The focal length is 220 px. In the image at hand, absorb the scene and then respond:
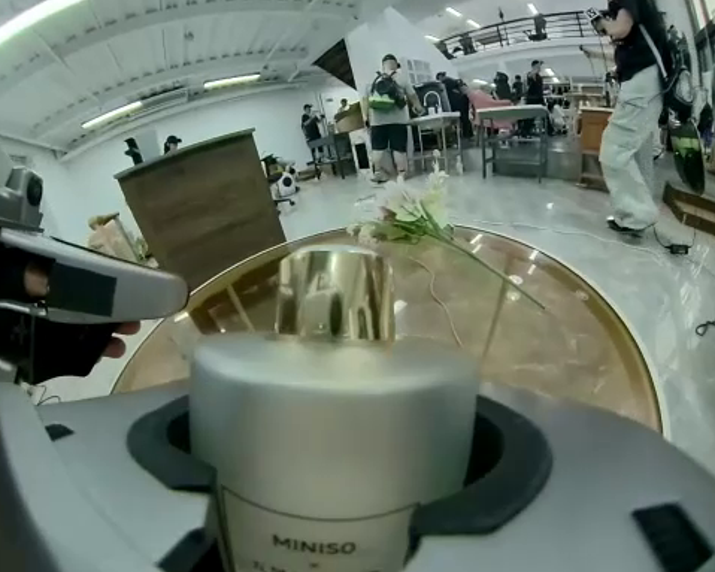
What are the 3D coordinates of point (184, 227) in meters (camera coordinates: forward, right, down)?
(0.595, -0.563, -0.180)

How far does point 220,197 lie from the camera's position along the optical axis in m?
0.635

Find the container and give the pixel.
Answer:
[333, 433]

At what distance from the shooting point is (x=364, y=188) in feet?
9.215

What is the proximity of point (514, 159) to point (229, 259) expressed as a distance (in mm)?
3015

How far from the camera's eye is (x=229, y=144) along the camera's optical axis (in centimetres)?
58.1

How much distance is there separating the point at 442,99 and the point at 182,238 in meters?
3.530

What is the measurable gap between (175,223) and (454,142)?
143.76 inches

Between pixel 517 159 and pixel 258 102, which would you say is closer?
pixel 517 159

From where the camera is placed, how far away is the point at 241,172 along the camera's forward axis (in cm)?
64.6

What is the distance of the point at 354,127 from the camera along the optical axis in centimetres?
366.8

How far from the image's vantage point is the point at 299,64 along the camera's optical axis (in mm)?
3417

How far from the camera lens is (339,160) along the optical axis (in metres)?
3.903

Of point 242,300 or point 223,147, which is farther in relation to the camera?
point 223,147

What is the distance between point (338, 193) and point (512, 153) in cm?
226.9

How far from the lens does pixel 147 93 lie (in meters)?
2.266

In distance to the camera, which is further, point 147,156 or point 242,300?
point 147,156

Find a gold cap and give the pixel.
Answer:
(333, 291)

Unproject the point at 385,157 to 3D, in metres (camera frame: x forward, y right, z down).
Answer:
(2.749, 0.414, -1.712)
